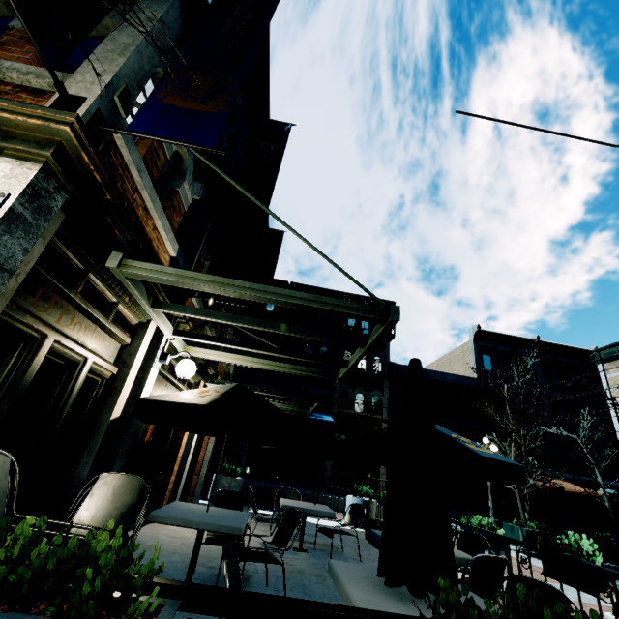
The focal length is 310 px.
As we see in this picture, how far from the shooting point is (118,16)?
11.0 feet

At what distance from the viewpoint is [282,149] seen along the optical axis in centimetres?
720

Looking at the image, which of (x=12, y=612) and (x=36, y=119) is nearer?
(x=12, y=612)

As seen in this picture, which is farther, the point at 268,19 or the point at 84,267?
the point at 268,19

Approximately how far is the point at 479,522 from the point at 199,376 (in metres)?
6.73

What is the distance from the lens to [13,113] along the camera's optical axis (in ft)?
6.95

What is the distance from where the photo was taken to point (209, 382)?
25.6 feet

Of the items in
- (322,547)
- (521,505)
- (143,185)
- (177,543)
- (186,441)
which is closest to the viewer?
(143,185)

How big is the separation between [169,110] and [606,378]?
2899cm

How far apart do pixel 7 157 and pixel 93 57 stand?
135 centimetres

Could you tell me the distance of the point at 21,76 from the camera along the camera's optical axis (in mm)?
2688

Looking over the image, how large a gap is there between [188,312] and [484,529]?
637 cm

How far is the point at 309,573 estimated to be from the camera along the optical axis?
518cm

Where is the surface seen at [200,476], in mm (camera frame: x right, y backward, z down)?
(-3532, -10047, 5416)

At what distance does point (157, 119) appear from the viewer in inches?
109

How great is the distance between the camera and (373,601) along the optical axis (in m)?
1.98

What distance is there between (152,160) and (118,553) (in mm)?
4028

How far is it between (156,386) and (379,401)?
15.4 meters

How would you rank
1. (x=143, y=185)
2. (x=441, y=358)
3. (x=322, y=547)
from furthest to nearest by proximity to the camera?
(x=441, y=358) → (x=322, y=547) → (x=143, y=185)

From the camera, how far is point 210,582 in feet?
13.6

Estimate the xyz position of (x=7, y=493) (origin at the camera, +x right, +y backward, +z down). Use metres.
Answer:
(-2.18, -2.24, 1.33)

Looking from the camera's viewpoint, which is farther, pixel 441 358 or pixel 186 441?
pixel 441 358

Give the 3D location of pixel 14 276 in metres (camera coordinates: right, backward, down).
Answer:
(-2.19, -2.31, -0.25)
